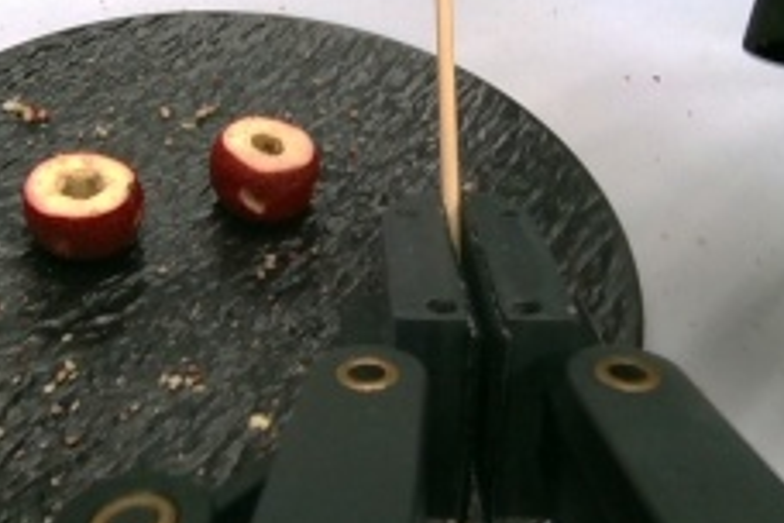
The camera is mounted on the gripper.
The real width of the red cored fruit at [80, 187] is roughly 3 centimeters.
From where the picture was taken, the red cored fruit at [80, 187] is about 20 centimeters away.
